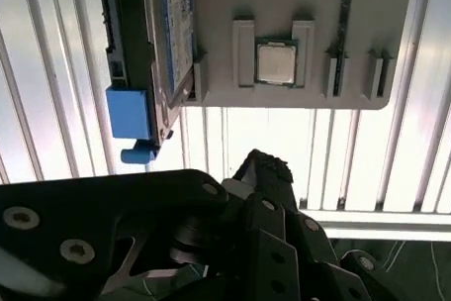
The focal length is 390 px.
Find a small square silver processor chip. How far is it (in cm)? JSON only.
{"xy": [275, 56], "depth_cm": 32.2}
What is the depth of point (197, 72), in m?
0.305
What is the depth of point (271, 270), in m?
0.087
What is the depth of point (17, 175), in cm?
41.5
